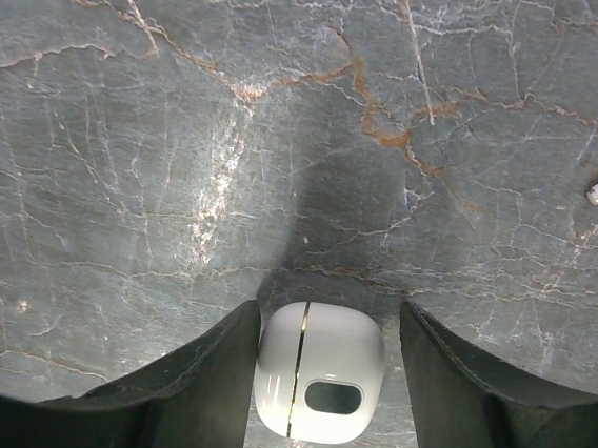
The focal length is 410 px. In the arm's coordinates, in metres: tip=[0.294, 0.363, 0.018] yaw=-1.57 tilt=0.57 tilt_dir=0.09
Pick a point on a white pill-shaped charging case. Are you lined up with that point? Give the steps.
White pill-shaped charging case: pixel (319, 373)
Where the gripper would land: (329, 310)
Gap right in the picture ≈ -0.003 m
Gap up in the picture ≈ -0.015 m
Picture right, in the arm's axes = (cos(yaw), sin(yaw)) = (cos(-1.57), sin(-1.57)) = (0.001, -1.000)
Picture up, in the arm's axes = (-sin(yaw), cos(yaw)) = (1.000, 0.001)
Move = gap right × picture right + gap up × picture up = -0.003 × (0.001, -1.000) + (-0.015) × (1.000, 0.001) = (-0.015, 0.003) m
New position = tip + move = (0.294, 0.363) + (-0.015, 0.003) = (0.279, 0.366) m
Length of the move = √((-0.015)² + 0.003²) = 0.015 m
Lined up (within 0.02 m)? 0.015 < 0.02, so yes
